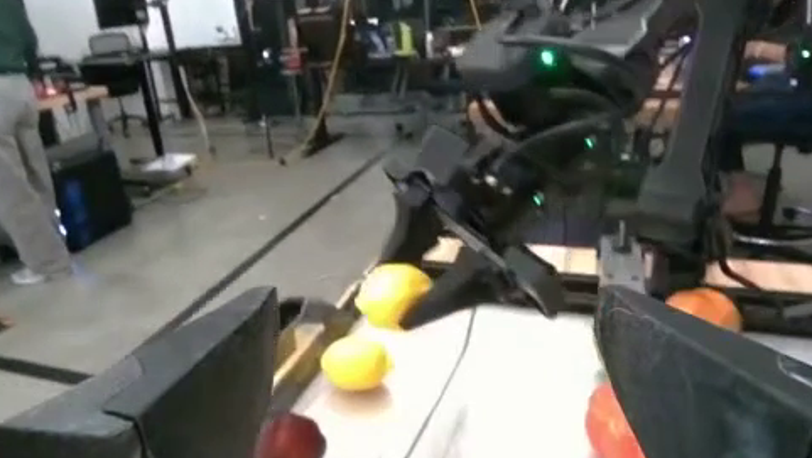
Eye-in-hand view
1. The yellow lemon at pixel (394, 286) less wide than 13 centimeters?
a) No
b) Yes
b
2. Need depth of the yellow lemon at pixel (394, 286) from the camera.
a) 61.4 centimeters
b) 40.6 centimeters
b
